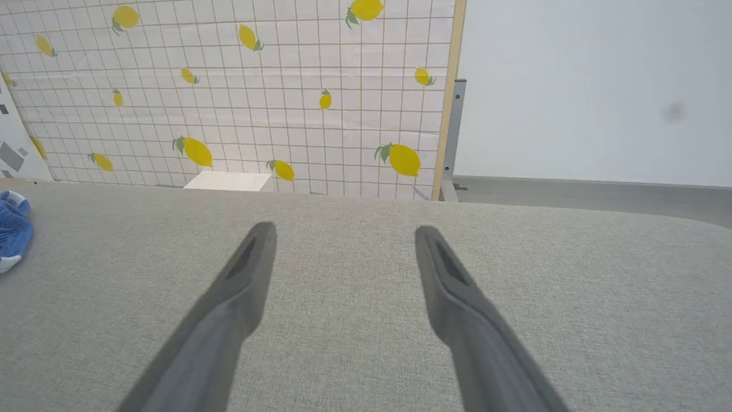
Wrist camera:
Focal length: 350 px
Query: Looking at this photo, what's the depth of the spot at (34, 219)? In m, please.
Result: 0.390m or so.
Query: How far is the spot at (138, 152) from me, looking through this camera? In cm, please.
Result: Close to 99.8cm.
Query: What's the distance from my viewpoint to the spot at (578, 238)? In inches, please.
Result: I'd say 14.7in.
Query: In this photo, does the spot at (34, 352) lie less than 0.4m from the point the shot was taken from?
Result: yes
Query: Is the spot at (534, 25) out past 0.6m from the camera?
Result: yes
